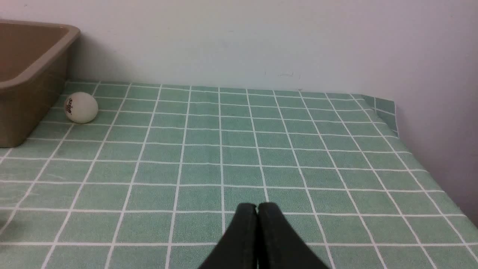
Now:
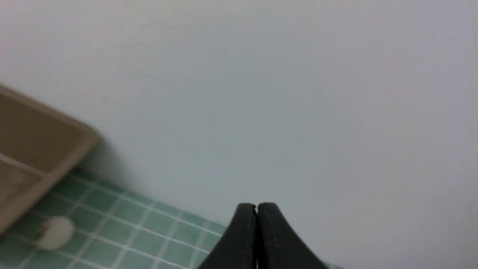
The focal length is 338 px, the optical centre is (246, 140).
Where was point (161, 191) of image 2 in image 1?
[164, 71]
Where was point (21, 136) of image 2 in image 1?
out of view
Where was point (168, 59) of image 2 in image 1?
out of view
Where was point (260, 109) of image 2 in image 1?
out of view
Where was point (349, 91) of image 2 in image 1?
out of view
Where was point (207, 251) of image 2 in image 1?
[227, 102]
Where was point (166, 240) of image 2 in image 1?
[188, 103]
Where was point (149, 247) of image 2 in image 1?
[173, 110]
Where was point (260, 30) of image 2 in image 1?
out of view
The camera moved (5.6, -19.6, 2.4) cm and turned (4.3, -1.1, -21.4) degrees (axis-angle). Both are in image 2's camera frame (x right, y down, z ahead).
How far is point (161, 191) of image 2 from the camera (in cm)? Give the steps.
Same point in image 1: (164, 71)
Lens distortion: small
Without the rotation = (164, 71) rotated by (-4.3, 1.1, 21.4) degrees = (197, 73)
Shift in y = 73 - 191 = -118 px
Pixels from centre = 73 - 140 = -67 px
Depth = (focal length * move down - pixels from centre * move ahead) / shift = (338 * (-19.6) - (-67) * 2.4) / (-118) = (-6624.8 - (-160.8)) / (-118) = -6464 / (-118) = 54.8 cm
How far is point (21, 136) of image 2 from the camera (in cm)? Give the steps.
Same point in image 1: out of view, so can't triangulate
Depth: about 51.9 cm
